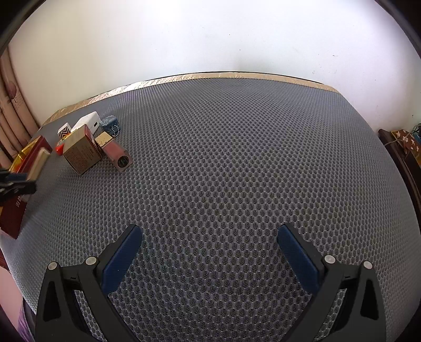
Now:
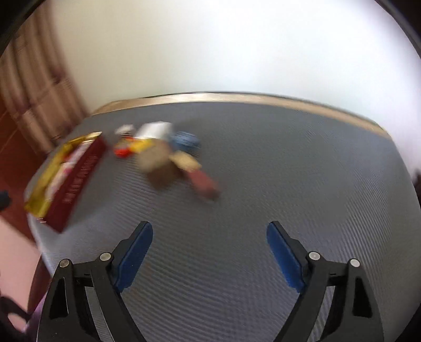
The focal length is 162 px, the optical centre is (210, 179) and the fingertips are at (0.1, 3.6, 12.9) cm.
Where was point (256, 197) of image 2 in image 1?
[171, 157]
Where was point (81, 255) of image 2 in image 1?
[31, 252]
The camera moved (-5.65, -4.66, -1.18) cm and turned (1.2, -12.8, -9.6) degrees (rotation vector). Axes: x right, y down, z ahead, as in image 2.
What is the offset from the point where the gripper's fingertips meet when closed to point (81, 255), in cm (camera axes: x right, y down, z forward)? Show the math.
Same point in image 1: (31, 252)
Lens distortion: too large to triangulate
Depth by eye ≈ 16.5 cm
Right of the camera ≈ -19.3 cm
Down from the camera ≈ 11.4 cm
Offset = (right, down, depth) - fingertips = (-19.3, 11.4, 16.5) - (0.1, 3.6, 12.9) = (-19.4, 7.8, 3.6) cm
Between the fingers? no
